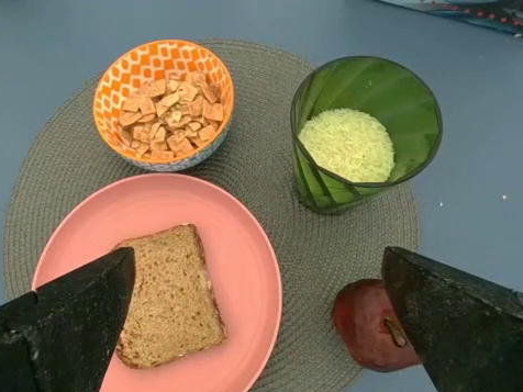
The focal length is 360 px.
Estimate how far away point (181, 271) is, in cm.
29.0
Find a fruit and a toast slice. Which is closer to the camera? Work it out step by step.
Fruit: pixel (369, 329), depth ≈ 21.7 cm
Toast slice: pixel (174, 327), depth ≈ 27.7 cm
Depths: 21.7 < 27.7
Closer: fruit
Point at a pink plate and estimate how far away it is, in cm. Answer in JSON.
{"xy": [149, 202], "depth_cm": 31.1}
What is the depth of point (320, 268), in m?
0.30
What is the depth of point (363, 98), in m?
0.25
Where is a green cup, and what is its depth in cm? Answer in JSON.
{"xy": [365, 84], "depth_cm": 24.2}
